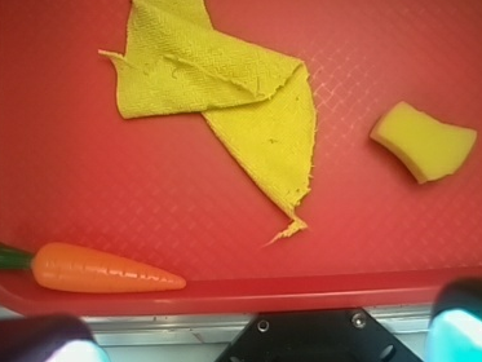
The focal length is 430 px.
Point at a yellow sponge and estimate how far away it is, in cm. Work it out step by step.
Pixel: (424, 141)
Edge pixels: (393, 107), (459, 167)
Apparent span = sqrt((459 - 393)^2 + (167 - 107)^2) = 89 px
Physical span ≈ 5.9 cm
Distance from the camera = focal length * physical span / apparent span = 430 * 5.9 / 89 = 28.5 cm
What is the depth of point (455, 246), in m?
0.283
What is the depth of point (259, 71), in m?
0.289
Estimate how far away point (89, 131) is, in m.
0.291
